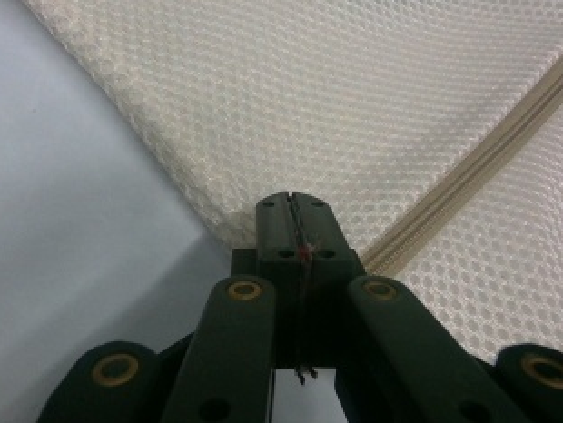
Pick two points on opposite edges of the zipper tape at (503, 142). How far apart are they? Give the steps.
Physical size ≈ 1.0 cm
Opposite edges: (495, 128), (517, 149)
Apparent size = sqrt((517 - 495)^2 + (149 - 128)^2) = 30 px
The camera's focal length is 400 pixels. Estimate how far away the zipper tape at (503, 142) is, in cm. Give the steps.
Distance = focal length * physical size / apparent size = 400 * 1.0 / 30 = 13.3 cm
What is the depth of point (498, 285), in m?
0.105
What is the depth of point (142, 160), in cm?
11.5
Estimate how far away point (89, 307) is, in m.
0.099
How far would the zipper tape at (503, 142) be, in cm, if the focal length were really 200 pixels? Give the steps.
Distance = focal length * physical size / apparent size = 200 * 1.0 / 30 = 6.7 cm
